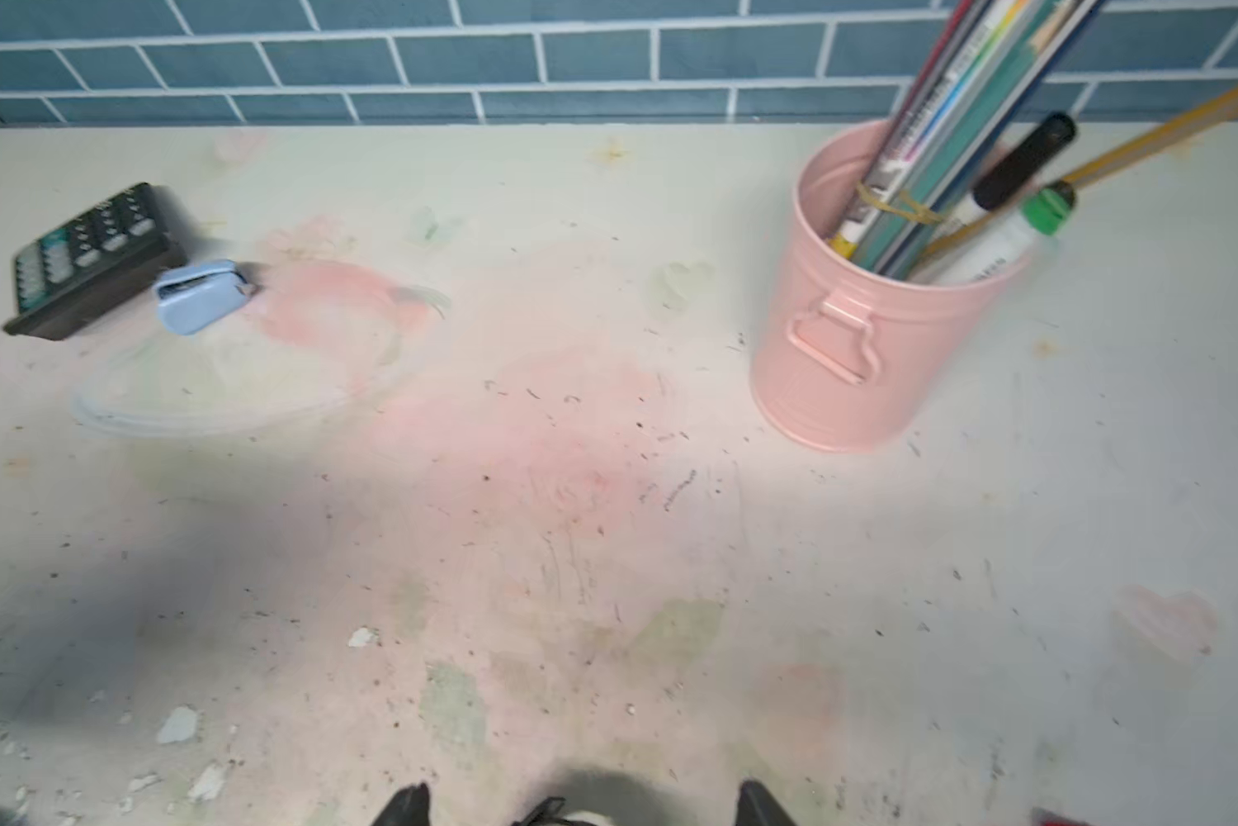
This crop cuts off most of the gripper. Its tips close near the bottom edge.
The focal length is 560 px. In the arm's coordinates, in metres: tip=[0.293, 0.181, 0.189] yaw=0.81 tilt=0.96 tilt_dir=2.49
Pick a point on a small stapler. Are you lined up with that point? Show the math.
Small stapler: at (199, 292)
Going straight down, the gripper lands at: (625, 811)
Offset right in the image ≈ -0.290 m
Offset up in the image ≈ 0.299 m
Image right, in the arm's axes = (cos(yaw), sin(yaw)) = (cos(0.81), sin(0.81)) = (0.689, 0.724)
Image up, in the arm's axes = (-sin(yaw), cos(yaw)) = (-0.724, 0.689)
Move = offset right * image right + offset up * image up = -0.290 * (0.689, 0.724) + 0.299 * (-0.724, 0.689) = (-0.416, -0.004) m
Goal = tip + move = (0.293, 0.181) + (-0.416, -0.004) = (-0.123, 0.177) m
Distance to move = sqrt((-0.416)^2 + (-0.004)^2) = 0.416 m
Lined up (within 0.02 m)? 0.416 >= 0.02, so no
